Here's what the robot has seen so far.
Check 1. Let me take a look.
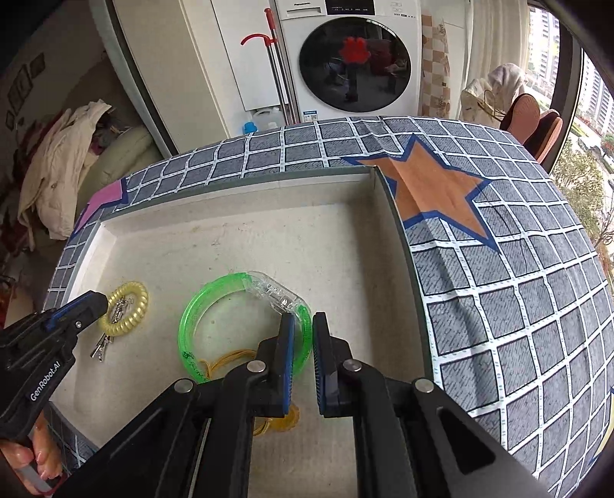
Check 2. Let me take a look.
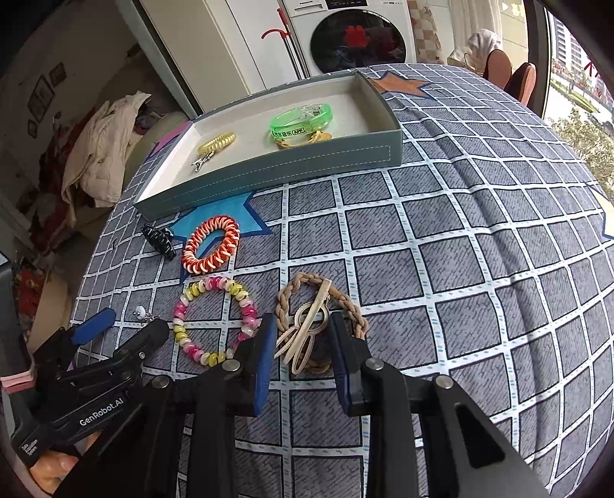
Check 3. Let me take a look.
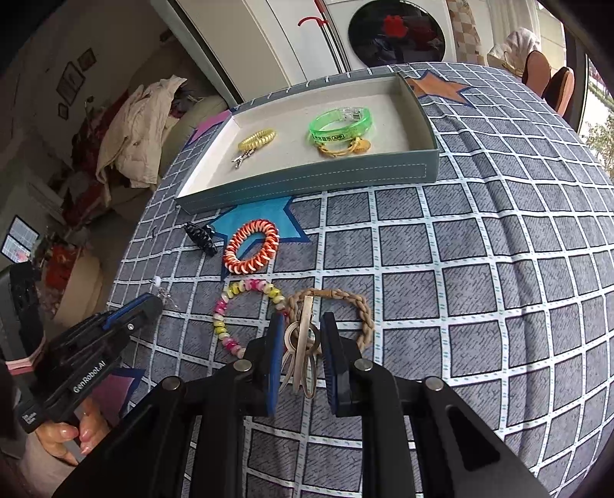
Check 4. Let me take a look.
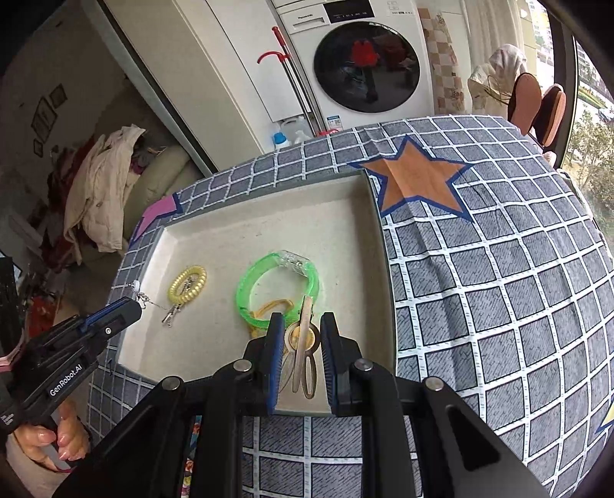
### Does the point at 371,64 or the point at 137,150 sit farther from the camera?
the point at 137,150

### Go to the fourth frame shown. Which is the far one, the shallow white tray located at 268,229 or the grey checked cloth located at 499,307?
the shallow white tray

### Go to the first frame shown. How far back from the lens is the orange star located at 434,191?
17.7cm

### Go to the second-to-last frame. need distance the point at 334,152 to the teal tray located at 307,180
5.4cm

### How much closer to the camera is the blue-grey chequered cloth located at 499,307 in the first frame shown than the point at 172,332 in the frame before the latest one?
8.7cm

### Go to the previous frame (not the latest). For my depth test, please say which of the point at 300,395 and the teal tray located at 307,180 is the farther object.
the teal tray located at 307,180

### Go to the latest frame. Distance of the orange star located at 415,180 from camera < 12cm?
nope

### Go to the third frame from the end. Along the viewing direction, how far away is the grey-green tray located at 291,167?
18.7cm

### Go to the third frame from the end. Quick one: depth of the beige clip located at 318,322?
13.1cm

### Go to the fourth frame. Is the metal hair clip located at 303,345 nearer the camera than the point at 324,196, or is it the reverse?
the metal hair clip located at 303,345

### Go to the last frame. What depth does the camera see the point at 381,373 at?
7.2cm

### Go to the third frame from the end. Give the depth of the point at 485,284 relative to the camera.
11.0cm

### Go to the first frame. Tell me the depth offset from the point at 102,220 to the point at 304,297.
-5.1cm

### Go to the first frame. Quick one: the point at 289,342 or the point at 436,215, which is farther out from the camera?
the point at 436,215

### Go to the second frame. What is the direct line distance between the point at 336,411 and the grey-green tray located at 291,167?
17.9cm

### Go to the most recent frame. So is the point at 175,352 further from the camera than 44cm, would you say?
nope

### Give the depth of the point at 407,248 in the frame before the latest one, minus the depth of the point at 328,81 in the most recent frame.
-70.1cm

